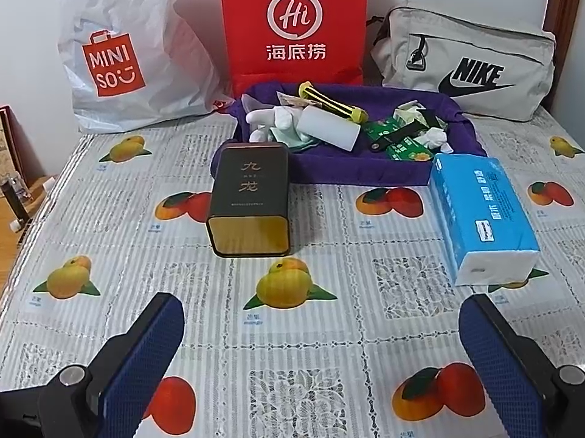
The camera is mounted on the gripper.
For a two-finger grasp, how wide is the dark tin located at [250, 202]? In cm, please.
Roughly 7.8 cm.

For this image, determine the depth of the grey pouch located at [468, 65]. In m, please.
Estimated at 0.580 m.

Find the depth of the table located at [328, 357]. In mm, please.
It's about 302 mm away.

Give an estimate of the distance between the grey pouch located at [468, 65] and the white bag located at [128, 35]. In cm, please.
approx 53.9 cm

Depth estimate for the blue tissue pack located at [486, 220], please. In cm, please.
34.9 cm from the camera.

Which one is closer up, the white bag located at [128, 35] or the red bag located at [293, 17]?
The white bag is closer.

